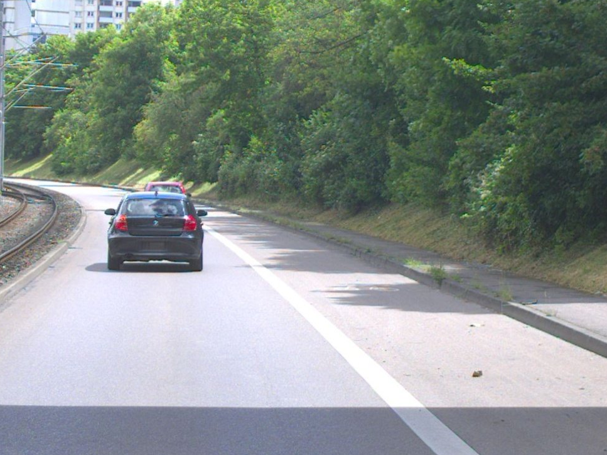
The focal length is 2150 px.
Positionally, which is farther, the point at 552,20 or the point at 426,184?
the point at 426,184

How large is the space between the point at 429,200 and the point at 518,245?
44.7 ft

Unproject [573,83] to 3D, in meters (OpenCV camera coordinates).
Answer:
(3.99, -2.13, 32.00)

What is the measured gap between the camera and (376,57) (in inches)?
2729

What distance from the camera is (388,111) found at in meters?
60.5

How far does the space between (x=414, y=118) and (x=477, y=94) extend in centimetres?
1478

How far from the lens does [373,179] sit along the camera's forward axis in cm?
6582

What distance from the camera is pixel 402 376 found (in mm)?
18407

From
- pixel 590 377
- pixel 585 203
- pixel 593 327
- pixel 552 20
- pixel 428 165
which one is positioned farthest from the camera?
pixel 428 165

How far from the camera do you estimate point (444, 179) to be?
172ft

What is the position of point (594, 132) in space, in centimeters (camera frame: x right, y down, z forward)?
(434, -141, 3224)

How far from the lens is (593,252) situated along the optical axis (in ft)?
112

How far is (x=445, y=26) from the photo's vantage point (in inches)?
1734

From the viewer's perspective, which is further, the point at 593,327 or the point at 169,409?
the point at 593,327

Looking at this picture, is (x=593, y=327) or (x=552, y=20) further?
(x=552, y=20)

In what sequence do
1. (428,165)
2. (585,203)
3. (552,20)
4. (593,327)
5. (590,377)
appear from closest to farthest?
(590,377) → (593,327) → (552,20) → (585,203) → (428,165)

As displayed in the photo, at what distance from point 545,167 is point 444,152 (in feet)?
59.5

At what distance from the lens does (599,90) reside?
32738 mm

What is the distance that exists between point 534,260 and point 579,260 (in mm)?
3576

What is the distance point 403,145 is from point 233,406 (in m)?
46.5

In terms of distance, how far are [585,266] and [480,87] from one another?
36.4 ft

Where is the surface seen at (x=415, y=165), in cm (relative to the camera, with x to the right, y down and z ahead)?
(302, -167, 5838)

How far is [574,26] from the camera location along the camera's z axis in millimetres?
31947
